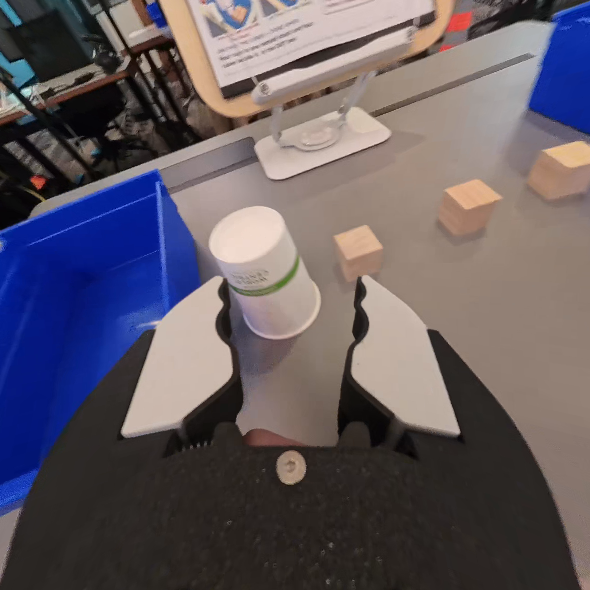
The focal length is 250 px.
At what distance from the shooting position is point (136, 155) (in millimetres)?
2373

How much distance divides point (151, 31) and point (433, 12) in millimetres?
2366

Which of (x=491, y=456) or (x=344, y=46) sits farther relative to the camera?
(x=344, y=46)

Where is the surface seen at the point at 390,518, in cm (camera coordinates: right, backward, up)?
(1.6, -4.2, -3.8)

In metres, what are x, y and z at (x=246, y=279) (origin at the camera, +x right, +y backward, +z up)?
(-0.038, -0.193, 0.012)

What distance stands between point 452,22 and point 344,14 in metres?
1.662

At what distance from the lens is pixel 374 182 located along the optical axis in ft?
1.207

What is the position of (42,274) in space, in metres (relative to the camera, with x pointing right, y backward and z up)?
(-0.333, -0.326, 0.027)

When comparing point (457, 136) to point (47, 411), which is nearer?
point (47, 411)

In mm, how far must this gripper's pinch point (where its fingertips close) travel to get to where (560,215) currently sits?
328

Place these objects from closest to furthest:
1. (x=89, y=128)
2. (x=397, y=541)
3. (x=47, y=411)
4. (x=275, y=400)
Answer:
(x=397, y=541) → (x=275, y=400) → (x=47, y=411) → (x=89, y=128)

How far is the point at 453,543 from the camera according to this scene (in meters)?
0.040

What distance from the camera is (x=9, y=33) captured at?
1.840 meters

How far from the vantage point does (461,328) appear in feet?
0.749

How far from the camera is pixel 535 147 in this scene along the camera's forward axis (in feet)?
1.107

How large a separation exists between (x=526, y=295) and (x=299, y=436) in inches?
9.65

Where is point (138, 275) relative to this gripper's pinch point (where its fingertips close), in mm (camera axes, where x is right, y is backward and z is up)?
(-227, -218, 19)

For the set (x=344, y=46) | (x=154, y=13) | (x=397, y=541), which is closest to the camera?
(x=397, y=541)

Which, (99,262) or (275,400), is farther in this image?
(99,262)

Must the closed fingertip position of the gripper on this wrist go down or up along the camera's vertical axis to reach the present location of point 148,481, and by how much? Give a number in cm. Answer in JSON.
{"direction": "down", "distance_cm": 4.5}

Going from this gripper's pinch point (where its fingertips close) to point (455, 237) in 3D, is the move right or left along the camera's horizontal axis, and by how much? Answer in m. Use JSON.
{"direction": "right", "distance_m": 0.186}

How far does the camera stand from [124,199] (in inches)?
12.65

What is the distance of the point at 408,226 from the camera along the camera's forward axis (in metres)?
0.309

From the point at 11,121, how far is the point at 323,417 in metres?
2.883

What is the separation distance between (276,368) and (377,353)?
0.586 ft

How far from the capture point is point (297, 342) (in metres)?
0.254

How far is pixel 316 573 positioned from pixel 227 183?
499 mm
